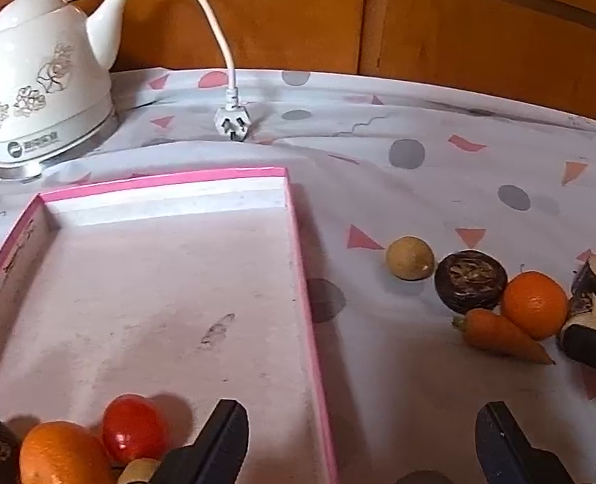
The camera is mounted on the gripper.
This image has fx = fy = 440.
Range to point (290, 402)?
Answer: 18.3 cm
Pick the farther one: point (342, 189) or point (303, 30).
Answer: point (303, 30)
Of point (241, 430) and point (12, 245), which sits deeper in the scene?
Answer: point (12, 245)
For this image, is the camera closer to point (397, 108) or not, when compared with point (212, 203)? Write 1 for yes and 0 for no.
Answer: 0
